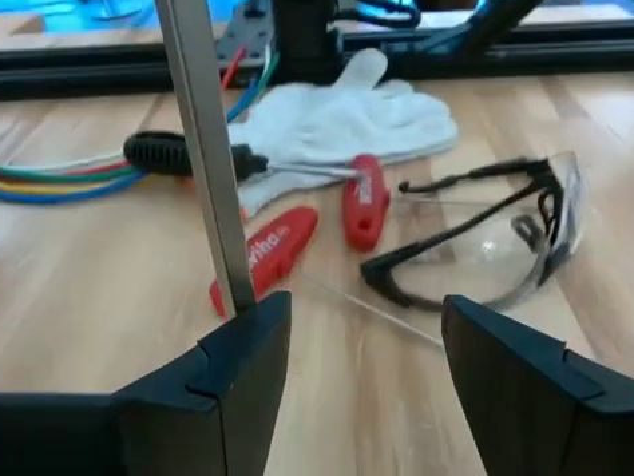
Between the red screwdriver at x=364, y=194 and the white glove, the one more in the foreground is the red screwdriver.
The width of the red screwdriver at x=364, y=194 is 26 mm.
